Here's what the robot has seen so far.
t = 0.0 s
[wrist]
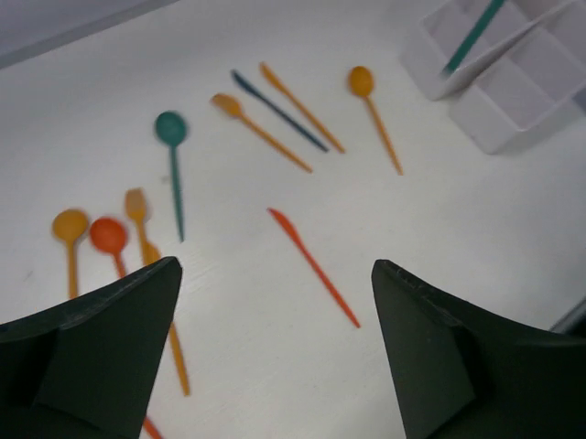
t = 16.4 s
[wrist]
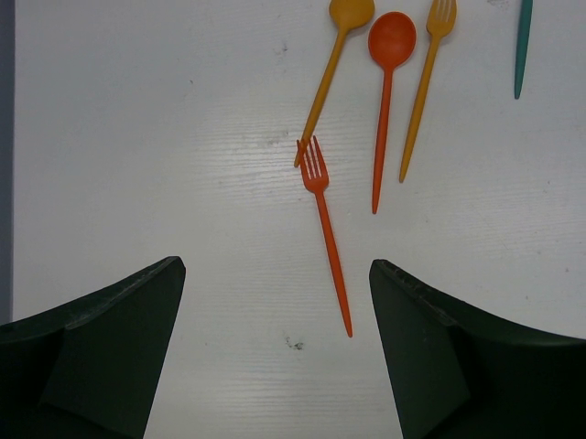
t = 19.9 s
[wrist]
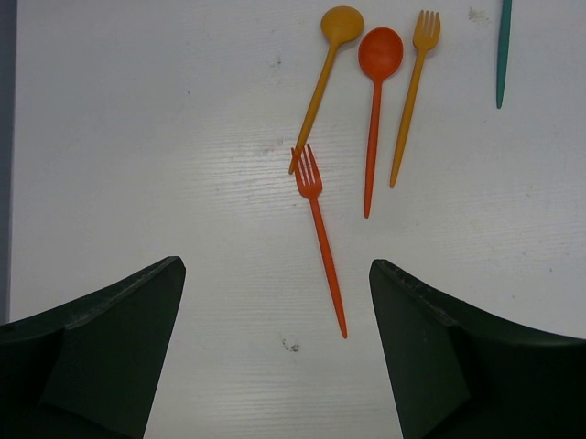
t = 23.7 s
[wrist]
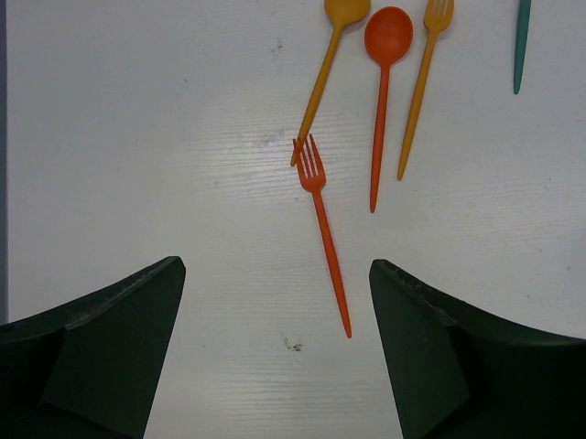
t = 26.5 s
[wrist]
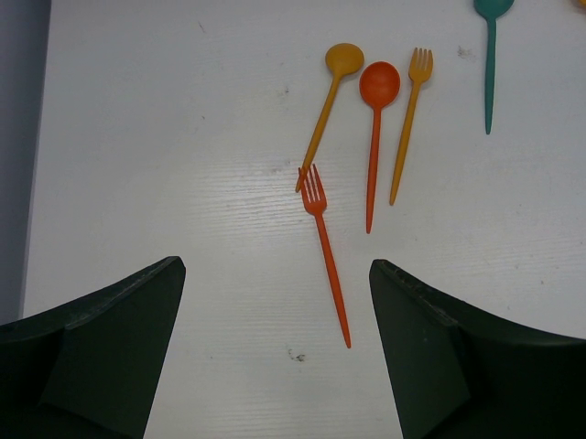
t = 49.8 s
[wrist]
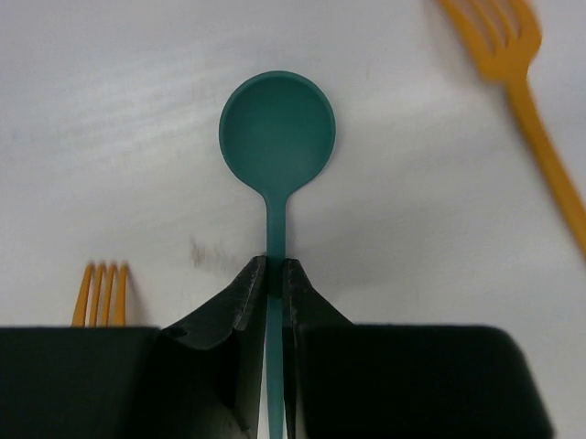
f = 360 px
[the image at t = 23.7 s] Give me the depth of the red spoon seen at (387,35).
about 304 mm

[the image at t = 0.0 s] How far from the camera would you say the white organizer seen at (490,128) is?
about 495 mm

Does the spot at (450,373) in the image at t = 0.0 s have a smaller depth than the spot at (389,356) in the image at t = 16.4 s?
yes

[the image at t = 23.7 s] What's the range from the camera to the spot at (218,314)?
about 319 mm

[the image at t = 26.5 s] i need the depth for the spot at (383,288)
about 131 mm

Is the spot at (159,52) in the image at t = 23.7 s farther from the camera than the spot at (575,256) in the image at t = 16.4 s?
yes

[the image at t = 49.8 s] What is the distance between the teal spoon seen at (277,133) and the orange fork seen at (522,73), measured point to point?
about 85 mm

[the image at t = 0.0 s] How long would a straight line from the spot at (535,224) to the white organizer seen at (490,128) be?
about 152 mm

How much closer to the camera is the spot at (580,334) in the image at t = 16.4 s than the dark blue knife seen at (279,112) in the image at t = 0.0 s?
225 mm

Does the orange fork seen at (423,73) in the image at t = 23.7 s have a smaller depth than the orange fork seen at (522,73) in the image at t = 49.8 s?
no

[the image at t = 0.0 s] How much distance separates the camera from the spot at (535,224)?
about 504 mm

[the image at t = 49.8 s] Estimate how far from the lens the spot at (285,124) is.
about 123 mm

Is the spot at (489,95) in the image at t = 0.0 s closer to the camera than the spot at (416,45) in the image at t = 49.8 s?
no

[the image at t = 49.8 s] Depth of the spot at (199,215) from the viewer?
about 139 mm

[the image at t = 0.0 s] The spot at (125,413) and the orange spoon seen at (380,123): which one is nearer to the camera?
the spot at (125,413)

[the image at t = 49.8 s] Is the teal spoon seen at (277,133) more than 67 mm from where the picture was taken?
yes

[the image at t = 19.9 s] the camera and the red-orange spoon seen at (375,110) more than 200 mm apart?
yes

